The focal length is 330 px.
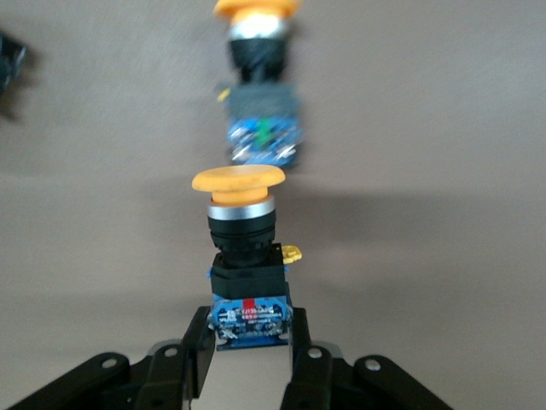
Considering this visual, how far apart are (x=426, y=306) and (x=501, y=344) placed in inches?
2.40

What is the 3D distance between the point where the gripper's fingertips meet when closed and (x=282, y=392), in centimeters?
8.8

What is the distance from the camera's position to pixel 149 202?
0.627 feet

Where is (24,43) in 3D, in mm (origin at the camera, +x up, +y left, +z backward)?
(85, 132, -172)

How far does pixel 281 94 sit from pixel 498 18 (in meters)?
0.129

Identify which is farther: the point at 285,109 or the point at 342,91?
the point at 342,91

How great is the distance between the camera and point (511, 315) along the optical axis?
0.701 ft

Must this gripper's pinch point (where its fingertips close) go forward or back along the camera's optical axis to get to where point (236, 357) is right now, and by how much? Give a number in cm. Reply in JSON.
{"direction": "forward", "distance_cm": 4.9}

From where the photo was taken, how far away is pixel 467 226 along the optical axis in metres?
0.200

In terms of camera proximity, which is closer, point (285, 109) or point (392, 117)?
point (285, 109)

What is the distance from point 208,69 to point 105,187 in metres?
0.089

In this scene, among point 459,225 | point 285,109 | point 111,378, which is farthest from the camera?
point 459,225

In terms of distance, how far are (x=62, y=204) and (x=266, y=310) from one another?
0.455 feet

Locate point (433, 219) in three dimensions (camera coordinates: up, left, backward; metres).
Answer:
(-0.008, -0.096, -0.199)

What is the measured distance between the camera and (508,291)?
0.210m

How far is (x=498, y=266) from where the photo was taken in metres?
0.206

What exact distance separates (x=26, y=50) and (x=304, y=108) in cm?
15.0

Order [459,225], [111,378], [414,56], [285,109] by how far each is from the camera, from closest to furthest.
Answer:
[111,378]
[285,109]
[414,56]
[459,225]

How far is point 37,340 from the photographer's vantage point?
0.206m

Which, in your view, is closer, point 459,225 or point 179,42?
point 179,42

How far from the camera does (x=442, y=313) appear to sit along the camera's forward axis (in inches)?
8.34

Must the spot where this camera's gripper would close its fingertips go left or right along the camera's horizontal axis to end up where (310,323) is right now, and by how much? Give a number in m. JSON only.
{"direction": "right", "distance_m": 0.034}

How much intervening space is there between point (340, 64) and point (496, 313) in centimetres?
18.6

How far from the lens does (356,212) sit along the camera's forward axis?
7.73 inches

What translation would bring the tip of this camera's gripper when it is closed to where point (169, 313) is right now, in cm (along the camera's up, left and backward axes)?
(-0.7, 5.5, -4.1)

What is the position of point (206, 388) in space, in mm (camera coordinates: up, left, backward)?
(-120, 46, -217)

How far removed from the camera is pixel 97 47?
0.173 metres
